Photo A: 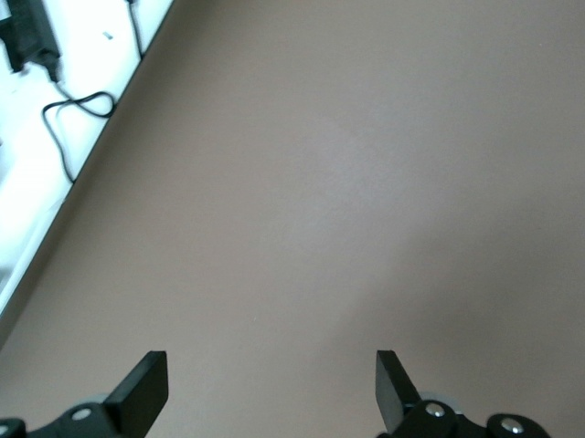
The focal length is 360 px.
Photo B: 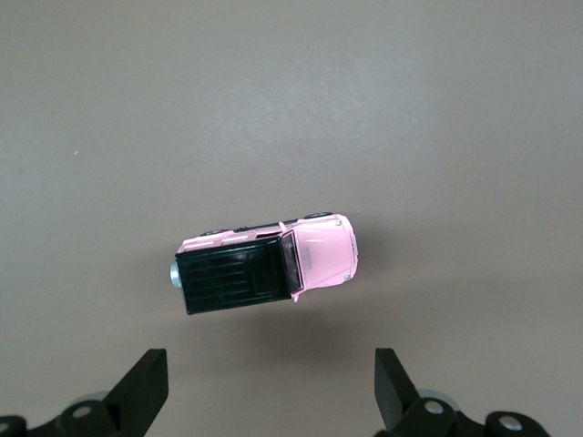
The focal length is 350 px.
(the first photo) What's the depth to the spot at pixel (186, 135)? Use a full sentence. From the lens, the spot at pixel (186, 135) is about 495 millimetres away.
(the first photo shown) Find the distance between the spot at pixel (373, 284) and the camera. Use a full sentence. In camera coordinates, the spot at pixel (373, 284) has a depth of 433 millimetres.
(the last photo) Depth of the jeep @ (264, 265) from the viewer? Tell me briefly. The depth at the jeep @ (264, 265) is 229 millimetres.
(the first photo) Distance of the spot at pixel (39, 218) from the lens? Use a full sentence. The distance from the camera to the spot at pixel (39, 218) is 575 millimetres.
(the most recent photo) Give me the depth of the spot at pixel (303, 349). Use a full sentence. The distance between the lens and the spot at pixel (303, 349) is 286 millimetres.
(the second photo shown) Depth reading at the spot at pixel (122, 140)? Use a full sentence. The camera sees the spot at pixel (122, 140) at a depth of 269 millimetres.
